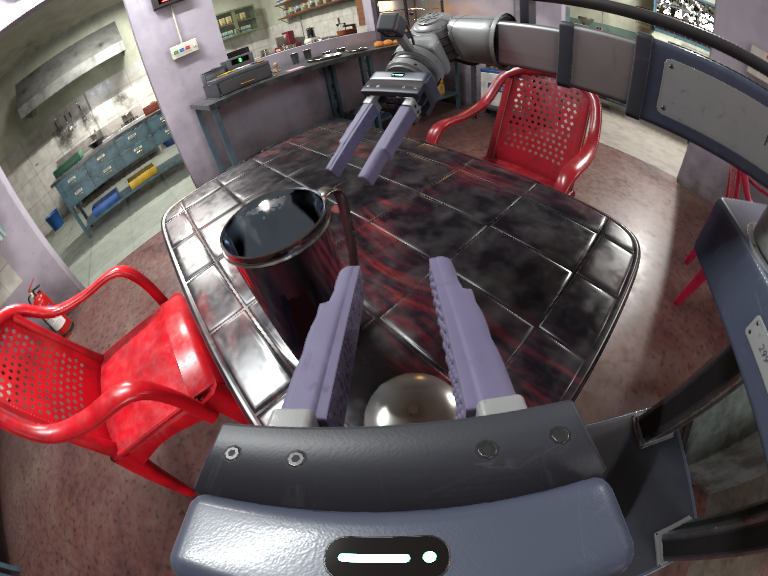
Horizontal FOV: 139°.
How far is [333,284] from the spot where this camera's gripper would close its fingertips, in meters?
0.145

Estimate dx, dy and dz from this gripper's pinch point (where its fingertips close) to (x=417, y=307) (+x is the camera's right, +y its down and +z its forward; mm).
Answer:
(39, 33, 259)

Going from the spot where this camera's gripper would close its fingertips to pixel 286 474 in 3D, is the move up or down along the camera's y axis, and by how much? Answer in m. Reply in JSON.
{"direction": "down", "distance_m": 0.042}

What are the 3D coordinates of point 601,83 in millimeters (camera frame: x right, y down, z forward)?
(211, -199, 212)

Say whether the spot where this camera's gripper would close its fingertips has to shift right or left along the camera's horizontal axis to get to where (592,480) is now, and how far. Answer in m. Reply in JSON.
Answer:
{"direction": "right", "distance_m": 0.030}

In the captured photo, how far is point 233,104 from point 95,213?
7.337ft

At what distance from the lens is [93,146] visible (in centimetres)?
222.3

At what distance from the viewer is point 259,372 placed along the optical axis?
0.387 m

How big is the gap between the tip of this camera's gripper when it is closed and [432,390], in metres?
0.201

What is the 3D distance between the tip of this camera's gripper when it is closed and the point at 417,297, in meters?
0.274

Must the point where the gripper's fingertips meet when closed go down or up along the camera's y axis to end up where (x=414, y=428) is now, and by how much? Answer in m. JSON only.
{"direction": "down", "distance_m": 0.035}

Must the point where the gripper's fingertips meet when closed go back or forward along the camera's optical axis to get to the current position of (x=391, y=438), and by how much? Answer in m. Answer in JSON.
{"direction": "back", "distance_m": 0.110}

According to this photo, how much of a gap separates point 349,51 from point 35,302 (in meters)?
2.952

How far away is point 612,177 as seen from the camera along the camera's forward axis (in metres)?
1.879

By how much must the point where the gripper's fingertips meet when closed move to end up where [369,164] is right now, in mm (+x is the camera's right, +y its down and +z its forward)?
(-21, -118, 136)

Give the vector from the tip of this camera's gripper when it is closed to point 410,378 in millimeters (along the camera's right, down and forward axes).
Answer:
(23, 107, 174)

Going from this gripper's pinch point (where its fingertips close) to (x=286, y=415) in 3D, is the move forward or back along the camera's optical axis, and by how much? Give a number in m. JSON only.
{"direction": "back", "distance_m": 0.093}

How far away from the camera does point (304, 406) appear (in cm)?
8.1

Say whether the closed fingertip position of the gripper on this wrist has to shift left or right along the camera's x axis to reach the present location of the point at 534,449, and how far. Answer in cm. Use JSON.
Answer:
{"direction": "right", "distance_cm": 2.2}

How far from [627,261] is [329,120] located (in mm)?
2786
